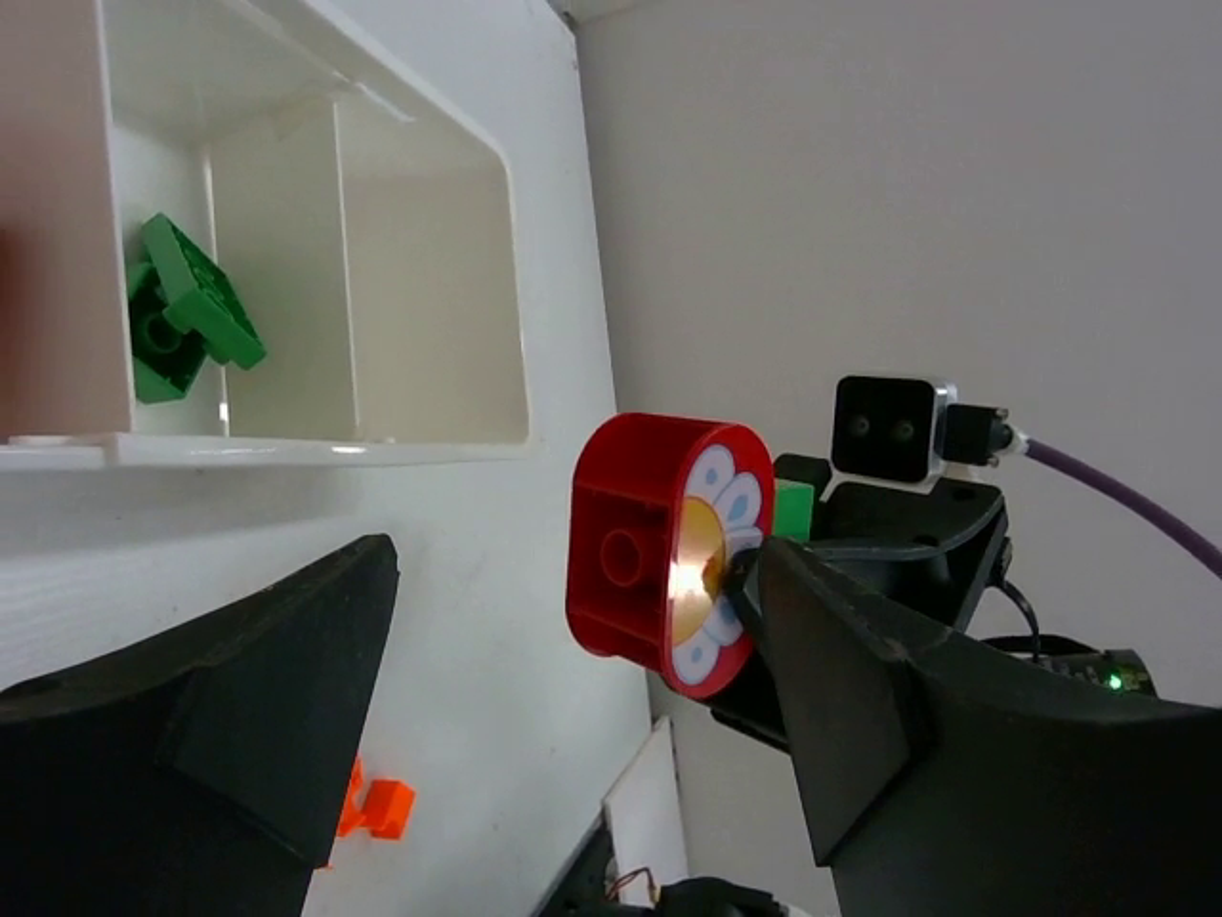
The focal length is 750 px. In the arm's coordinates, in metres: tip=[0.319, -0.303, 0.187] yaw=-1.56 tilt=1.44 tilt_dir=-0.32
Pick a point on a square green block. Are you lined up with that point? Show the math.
Square green block: at (205, 306)
Going straight down, the gripper lands at: (5, 604)
Error right in the image: about 0.002 m
Error up in the image: about 0.086 m
Image right, in the arm's axes = (cos(yaw), sin(yaw)) = (cos(-1.56), sin(-1.56)) = (0.011, -1.000)
Image up, in the arm's axes = (-sin(yaw), cos(yaw)) = (1.000, 0.011)
Move = error right * image right + error up * image up = 0.002 * (0.011, -1.000) + 0.086 * (1.000, 0.011) = (0.086, -0.001) m
New position = tip + move = (0.319, -0.303) + (0.086, -0.001) = (0.405, -0.304) m
Length of the move = sqrt(0.086^2 + (-0.001)^2) = 0.086 m
Lined up (within 0.02 m)? 0.086 >= 0.02, so no
